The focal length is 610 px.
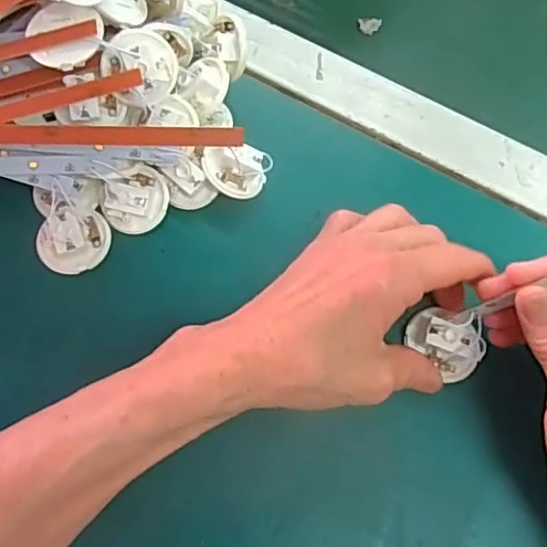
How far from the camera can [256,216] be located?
13.81 inches

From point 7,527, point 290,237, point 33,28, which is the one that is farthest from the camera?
point 290,237

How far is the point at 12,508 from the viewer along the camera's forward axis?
249 millimetres

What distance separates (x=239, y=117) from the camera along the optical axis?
14.18 inches

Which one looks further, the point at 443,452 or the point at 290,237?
the point at 290,237

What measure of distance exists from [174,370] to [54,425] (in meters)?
0.05

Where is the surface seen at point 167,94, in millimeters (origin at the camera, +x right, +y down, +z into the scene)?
(-57, -96, 318)

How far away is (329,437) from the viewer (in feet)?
1.00

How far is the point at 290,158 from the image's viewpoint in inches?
14.07

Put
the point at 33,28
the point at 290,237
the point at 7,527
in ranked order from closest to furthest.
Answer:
the point at 7,527, the point at 33,28, the point at 290,237

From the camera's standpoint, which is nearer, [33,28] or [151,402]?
[151,402]

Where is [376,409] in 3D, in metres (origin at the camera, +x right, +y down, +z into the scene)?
(0.050, 0.066, 0.313)

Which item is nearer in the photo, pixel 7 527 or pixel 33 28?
pixel 7 527

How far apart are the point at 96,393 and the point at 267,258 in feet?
0.41

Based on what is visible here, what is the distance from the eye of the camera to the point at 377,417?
312 mm

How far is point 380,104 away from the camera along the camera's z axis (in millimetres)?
371

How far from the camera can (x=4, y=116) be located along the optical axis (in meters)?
0.30

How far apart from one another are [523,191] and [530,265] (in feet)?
0.31

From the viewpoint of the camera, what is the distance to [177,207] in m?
0.34

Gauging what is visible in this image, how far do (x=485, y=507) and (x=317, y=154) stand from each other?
8.05 inches

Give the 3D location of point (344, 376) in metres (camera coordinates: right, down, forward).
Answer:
(0.030, 0.043, 0.268)

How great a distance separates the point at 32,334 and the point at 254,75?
20.0 cm
